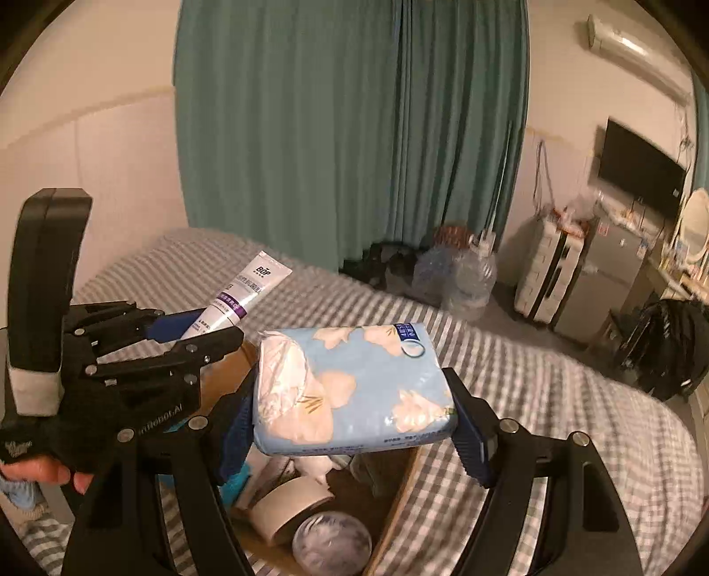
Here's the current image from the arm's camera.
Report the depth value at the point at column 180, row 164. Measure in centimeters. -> Around 71.2cm.
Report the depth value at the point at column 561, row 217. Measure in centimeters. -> Around 125.5cm.
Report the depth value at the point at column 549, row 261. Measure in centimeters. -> Around 126.5cm.
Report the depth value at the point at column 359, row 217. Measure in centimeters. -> Around 189.1cm.
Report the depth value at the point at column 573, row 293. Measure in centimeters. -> Around 126.6cm.
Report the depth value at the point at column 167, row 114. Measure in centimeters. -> Around 56.8cm.
